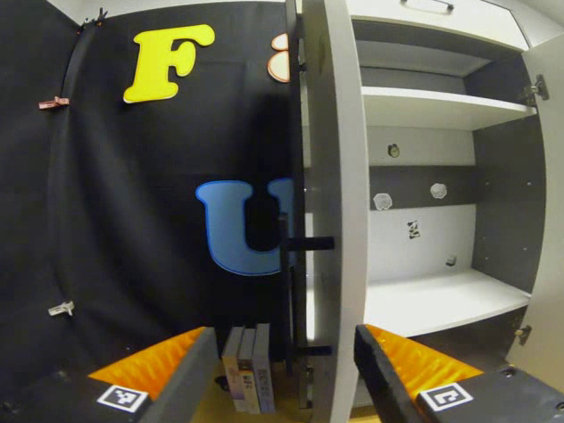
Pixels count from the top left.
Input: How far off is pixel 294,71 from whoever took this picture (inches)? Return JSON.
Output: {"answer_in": 13.8}
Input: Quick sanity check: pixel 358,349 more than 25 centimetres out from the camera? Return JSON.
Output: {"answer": false}
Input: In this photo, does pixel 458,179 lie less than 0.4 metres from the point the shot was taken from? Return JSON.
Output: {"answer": false}
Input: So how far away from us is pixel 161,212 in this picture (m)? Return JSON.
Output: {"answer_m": 0.707}
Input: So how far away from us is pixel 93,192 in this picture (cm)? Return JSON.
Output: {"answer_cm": 66.8}
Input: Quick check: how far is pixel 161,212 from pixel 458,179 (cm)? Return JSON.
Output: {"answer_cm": 78.0}
